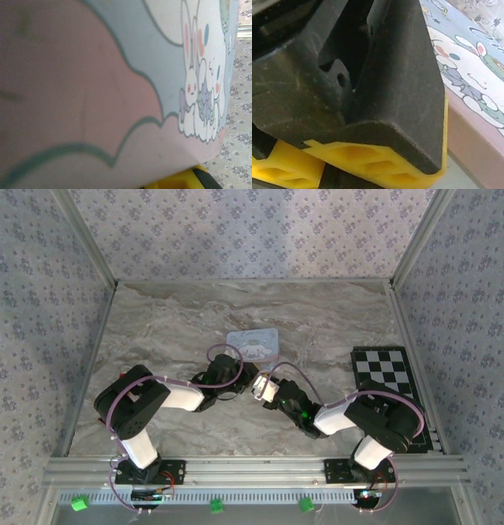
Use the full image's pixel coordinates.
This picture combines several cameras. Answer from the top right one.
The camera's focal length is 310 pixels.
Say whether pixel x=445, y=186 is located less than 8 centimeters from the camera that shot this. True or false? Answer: False.
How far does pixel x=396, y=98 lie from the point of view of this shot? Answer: 6.2 centimeters.
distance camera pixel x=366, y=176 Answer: 8.1 centimeters.
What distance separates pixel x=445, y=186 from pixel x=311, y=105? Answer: 9.0 centimeters.
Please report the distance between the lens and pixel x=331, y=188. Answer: 8.3 centimeters.
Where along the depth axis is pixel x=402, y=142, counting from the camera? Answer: 6.2 centimeters.
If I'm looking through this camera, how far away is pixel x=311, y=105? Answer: 5.3 centimeters.
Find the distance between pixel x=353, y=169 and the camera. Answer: 7.7 centimeters.
